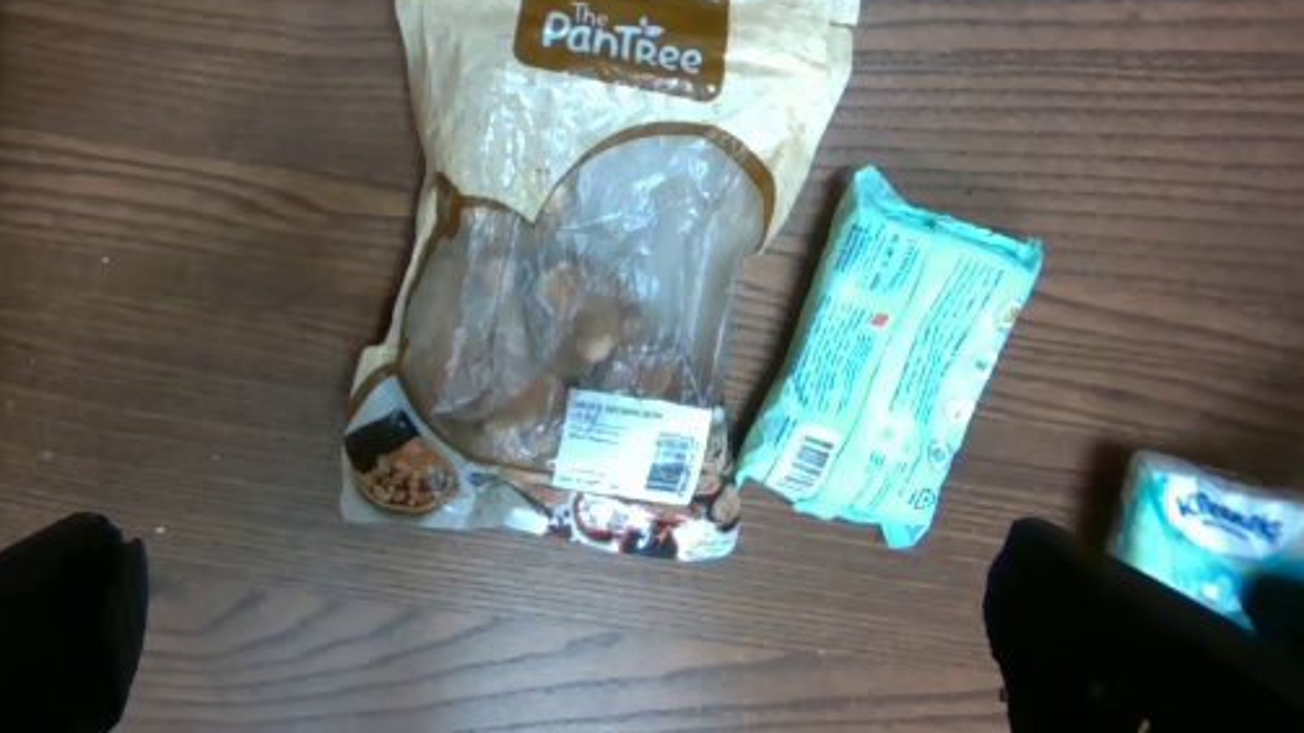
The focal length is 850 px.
> To line the teal packet @ (926, 279) up vertically with the beige Pantree snack pouch in the picture, must the teal packet @ (926, 279) slide to the left?
Yes.
> Compared with the spot now at the image centre, does the teal packet @ (926, 279) slip out of the picture earlier or later when the camera turns left?
Earlier.
